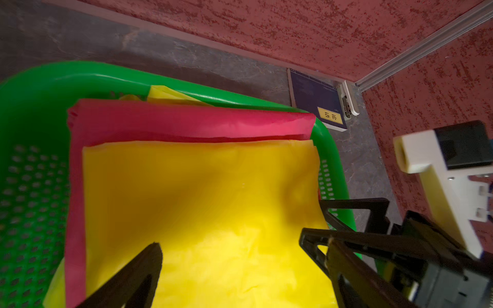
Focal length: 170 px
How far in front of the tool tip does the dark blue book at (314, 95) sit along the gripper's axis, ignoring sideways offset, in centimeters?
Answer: About 40.0 cm
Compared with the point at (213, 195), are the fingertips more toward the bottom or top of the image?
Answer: Bottom
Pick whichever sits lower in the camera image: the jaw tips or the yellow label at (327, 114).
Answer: The jaw tips
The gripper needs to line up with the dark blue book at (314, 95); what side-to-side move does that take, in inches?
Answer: Right: 7.1 in
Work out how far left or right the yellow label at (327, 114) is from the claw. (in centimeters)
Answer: Right: 21.7 cm
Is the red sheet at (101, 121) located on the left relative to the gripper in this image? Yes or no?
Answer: Yes
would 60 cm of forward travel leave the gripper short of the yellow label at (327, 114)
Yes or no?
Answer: No
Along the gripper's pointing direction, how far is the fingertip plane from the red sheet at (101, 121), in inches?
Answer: About 2.6 in
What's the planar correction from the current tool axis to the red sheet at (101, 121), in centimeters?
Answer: Left: 10.9 cm and up: 4.9 cm
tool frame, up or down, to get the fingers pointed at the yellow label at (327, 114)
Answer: Down
